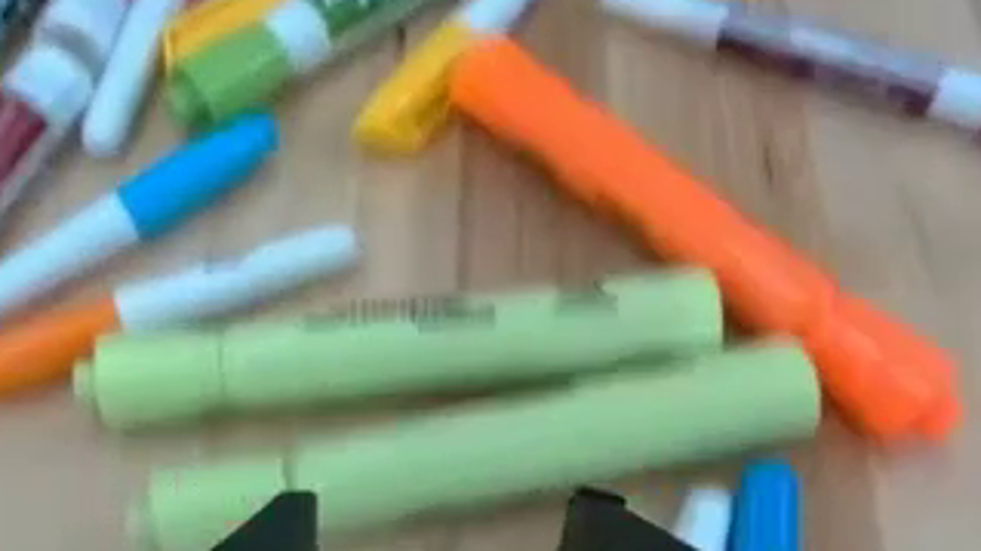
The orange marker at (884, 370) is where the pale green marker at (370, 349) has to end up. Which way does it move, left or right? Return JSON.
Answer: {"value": "right"}
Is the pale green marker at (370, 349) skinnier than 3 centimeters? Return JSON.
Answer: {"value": true}
